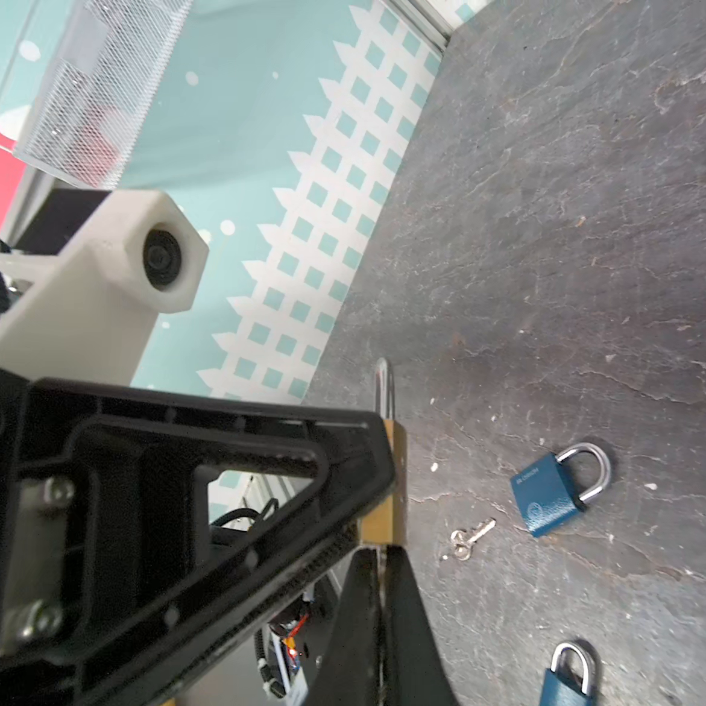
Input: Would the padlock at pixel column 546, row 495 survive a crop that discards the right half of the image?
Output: no
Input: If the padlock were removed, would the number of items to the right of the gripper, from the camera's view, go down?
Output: yes
